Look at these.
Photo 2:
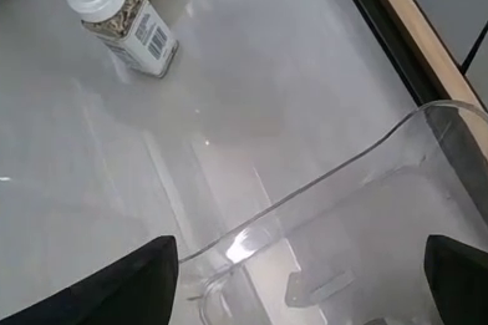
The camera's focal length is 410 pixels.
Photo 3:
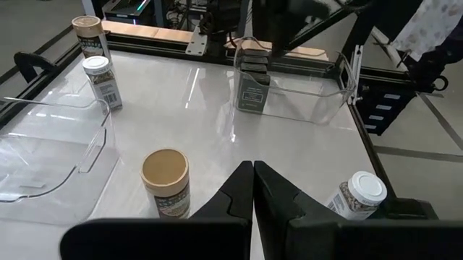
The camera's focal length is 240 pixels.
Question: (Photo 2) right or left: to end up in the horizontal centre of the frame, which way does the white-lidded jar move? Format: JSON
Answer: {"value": "right"}

